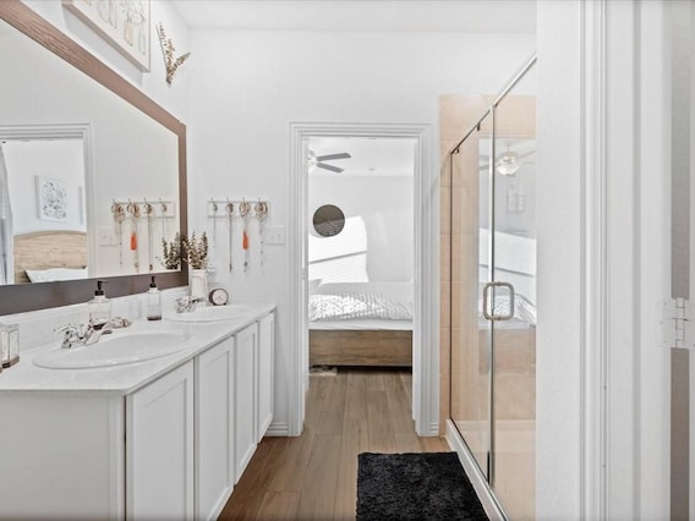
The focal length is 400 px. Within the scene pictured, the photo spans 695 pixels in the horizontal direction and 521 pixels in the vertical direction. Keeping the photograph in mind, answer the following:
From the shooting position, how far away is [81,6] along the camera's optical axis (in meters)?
1.65

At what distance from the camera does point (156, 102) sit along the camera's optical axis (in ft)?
7.54

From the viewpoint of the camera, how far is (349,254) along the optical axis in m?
6.61

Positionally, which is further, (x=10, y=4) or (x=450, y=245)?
(x=450, y=245)

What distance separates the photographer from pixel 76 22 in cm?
167

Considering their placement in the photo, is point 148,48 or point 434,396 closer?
point 148,48

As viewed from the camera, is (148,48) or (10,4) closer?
(10,4)

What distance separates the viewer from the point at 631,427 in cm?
86

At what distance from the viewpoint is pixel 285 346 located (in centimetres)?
269

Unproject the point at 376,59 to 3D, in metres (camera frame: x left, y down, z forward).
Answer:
(-0.20, -1.36, 2.69)

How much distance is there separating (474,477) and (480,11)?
2737 mm

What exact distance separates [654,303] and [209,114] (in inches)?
106

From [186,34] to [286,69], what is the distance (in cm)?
69

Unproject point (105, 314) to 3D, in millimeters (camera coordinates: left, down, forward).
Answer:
(947, 214, 1607)

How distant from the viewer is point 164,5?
94.9 inches

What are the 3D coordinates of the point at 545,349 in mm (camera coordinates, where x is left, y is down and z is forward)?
(-591, 265, 1166)

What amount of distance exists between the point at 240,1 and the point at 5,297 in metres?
2.08

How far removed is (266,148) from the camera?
2.70 meters

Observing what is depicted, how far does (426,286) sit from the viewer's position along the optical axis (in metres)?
2.64

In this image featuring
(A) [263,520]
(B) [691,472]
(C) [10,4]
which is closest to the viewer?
(B) [691,472]

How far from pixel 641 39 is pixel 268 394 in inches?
94.6

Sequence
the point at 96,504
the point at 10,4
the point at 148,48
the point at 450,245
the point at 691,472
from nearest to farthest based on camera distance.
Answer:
1. the point at 691,472
2. the point at 96,504
3. the point at 10,4
4. the point at 148,48
5. the point at 450,245

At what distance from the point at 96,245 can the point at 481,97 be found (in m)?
2.37
